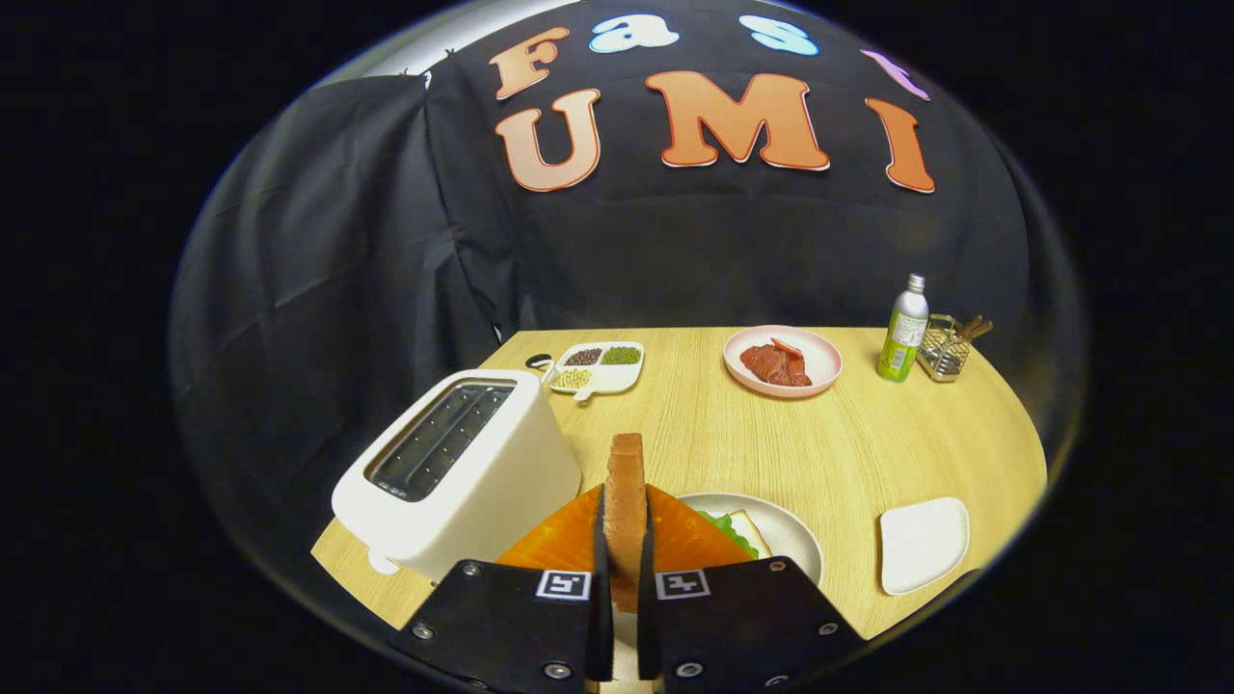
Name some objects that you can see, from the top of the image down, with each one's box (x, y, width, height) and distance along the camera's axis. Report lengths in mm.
1. orange letter: [496, 89, 105, 103]; 654 mm
2. pink plate: [723, 325, 120, 73]; 470 mm
3. white divided dish: [545, 341, 101, 61]; 505 mm
4. red meat slice: [740, 345, 72, 42]; 451 mm
5. white toaster: [332, 369, 249, 211]; 175 mm
6. white round plate: [678, 493, 145, 92]; 215 mm

